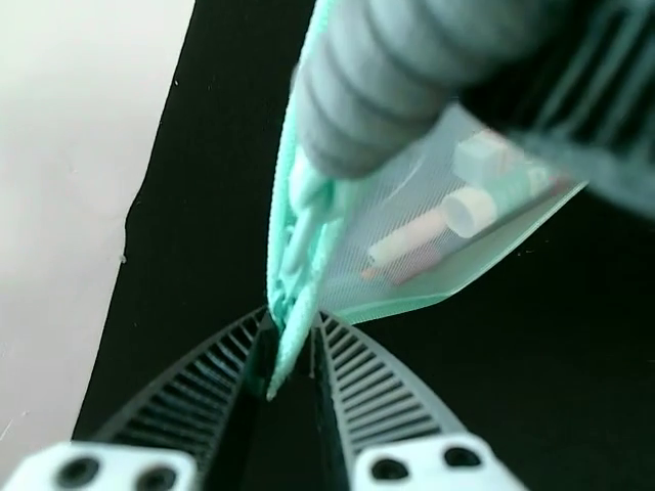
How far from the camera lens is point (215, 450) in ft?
0.283

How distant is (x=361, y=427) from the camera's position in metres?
0.087

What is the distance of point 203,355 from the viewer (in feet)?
0.360

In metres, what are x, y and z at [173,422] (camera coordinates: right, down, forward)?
(-0.028, 0.036, 0.091)

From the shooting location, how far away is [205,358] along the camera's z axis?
0.108 metres

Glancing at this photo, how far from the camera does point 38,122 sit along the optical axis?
0.308 m

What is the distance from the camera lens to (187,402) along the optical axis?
0.315 ft

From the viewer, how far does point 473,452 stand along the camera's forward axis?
3.13 inches

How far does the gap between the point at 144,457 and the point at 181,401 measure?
0.061ft

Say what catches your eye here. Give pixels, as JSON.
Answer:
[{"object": "pink-and-white pen", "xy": [408, 247]}, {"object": "white cap", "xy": [469, 212]}]

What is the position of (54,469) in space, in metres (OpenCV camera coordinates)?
(-0.041, 0.036, 0.072)

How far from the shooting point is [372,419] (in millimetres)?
89

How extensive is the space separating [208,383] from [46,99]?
0.282 m
